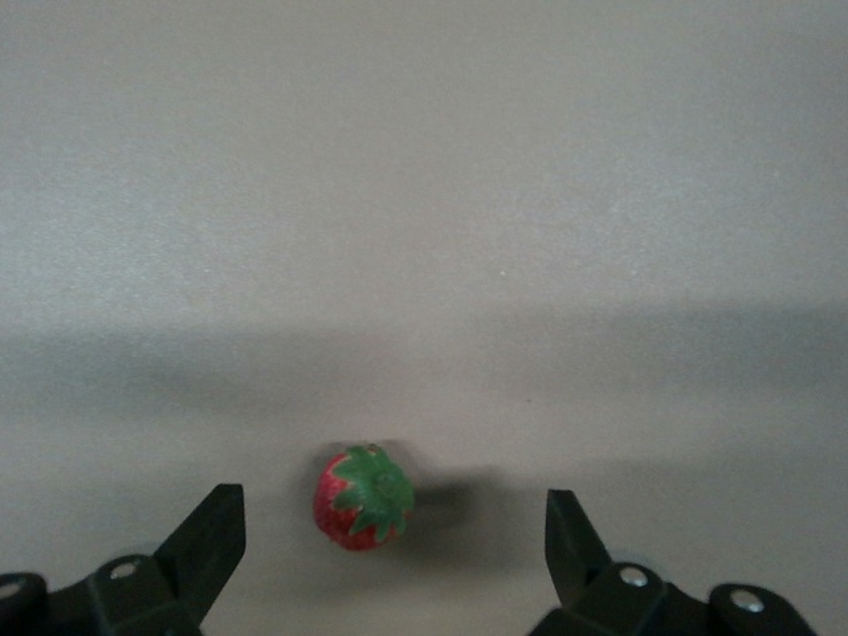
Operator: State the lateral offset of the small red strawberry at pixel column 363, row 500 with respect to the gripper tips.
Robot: Best guess: 0.009m to the left.
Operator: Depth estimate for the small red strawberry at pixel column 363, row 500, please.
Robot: 0.151m.
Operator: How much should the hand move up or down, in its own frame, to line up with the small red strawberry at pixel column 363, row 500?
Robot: Should be 0.011m up.
